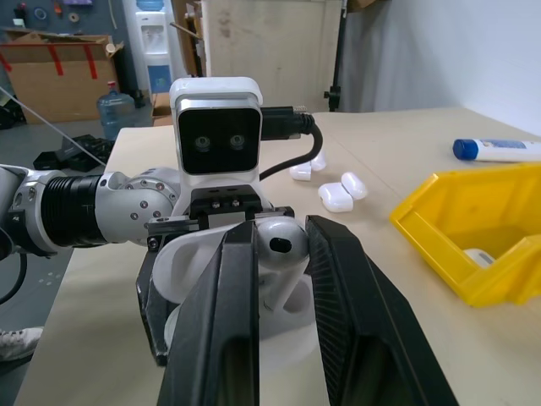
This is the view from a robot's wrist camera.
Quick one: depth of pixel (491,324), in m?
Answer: Approximately 0.27 metres.
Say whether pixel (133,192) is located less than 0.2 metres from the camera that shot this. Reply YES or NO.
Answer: NO.
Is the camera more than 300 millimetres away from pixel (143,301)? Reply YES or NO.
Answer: NO.
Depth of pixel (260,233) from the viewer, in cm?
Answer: That's 10 centimetres.
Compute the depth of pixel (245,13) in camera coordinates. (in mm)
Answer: About 1047 millimetres from the camera.
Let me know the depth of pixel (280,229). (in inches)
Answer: The depth is 4 inches.
